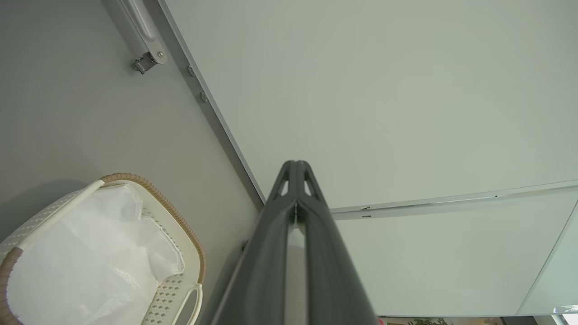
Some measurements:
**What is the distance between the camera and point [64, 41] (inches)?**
16.1 in.

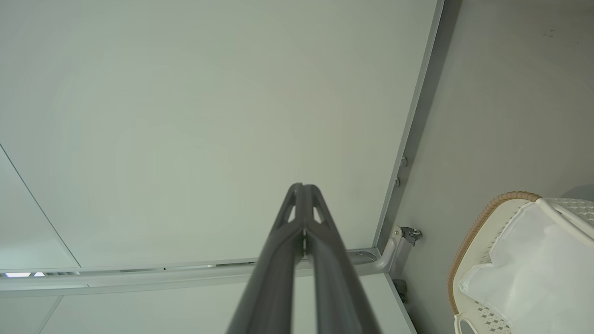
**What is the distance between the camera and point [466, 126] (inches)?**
23.8 in.

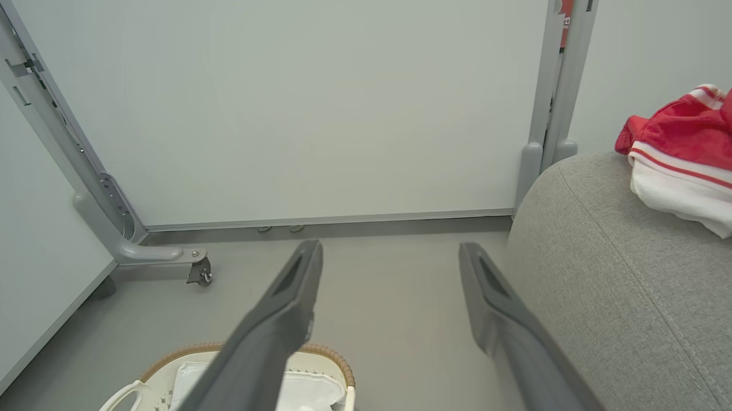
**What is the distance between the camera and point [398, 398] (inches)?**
20.4 in.

